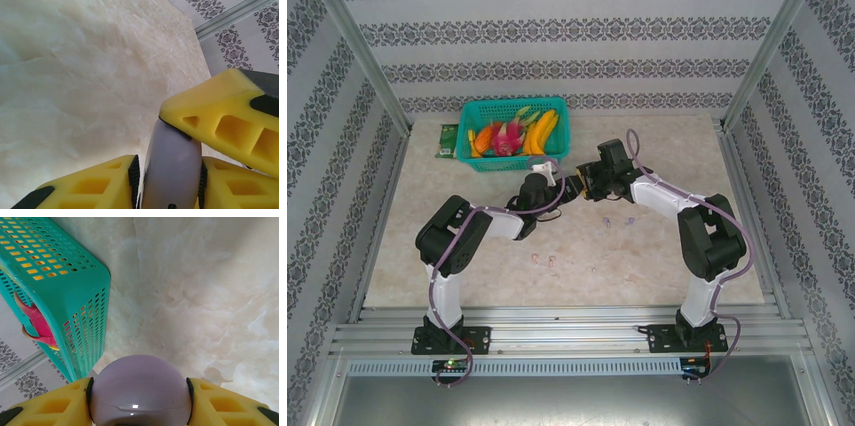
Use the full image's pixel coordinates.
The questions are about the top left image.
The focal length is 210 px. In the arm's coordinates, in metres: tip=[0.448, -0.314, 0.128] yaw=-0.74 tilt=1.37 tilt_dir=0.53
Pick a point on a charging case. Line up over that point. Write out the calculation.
Charging case: pixel (169, 168)
Where the gripper would land: (168, 166)
Offset right in the picture ≈ -0.017 m
Offset up in the picture ≈ -0.010 m
Picture right, in the arm's axes = (cos(yaw), sin(yaw)) = (cos(-0.74), sin(-0.74)) = (0.738, -0.674)
Picture up, in the arm's axes = (-sin(yaw), cos(yaw)) = (0.674, 0.738)
Move = offset right × picture right + offset up × picture up = -0.017 × (0.738, -0.674) + (-0.010) × (0.674, 0.738) = (-0.019, 0.004) m
Goal = tip + move = (0.448, -0.314) + (-0.019, 0.004) = (0.429, -0.310) m
Length of the move = √((-0.019)² + 0.004²) = 0.019 m
Lined up before moving (within 0.02 m)? 0.019 < 0.02, so yes
